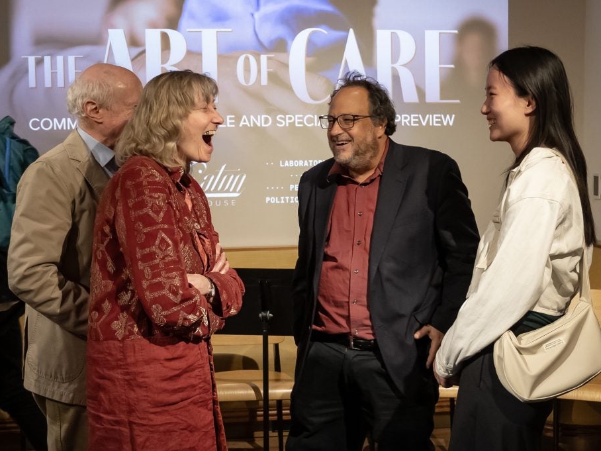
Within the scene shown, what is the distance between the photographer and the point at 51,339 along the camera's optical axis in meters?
2.17

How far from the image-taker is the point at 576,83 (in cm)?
434

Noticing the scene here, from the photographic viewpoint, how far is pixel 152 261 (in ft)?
5.60

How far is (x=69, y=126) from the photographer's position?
411cm

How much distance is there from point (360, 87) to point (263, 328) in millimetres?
1204

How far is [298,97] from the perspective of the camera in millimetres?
4211

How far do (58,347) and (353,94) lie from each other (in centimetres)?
136

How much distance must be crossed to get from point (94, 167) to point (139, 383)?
78 centimetres

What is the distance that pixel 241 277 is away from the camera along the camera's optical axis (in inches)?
125

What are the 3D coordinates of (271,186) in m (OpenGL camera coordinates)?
(-0.17, 0.24, -4.24)

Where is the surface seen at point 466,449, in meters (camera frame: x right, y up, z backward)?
(0.45, -0.60, -1.89)

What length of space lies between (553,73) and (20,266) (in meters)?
1.61

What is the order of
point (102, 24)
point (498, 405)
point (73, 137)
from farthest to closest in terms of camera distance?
point (102, 24) > point (73, 137) > point (498, 405)

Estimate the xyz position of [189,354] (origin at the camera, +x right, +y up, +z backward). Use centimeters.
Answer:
(-29, -34, -186)

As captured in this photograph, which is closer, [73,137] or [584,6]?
[73,137]

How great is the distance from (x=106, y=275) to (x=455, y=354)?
0.94 meters

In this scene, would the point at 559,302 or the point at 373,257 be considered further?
the point at 373,257

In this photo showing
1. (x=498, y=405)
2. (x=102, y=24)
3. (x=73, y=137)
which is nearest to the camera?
(x=498, y=405)

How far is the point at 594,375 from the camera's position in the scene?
6.07 feet

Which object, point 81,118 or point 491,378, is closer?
point 491,378

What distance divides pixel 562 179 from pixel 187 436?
46.0 inches

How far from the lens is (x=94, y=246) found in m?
1.81

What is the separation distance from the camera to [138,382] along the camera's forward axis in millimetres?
1776
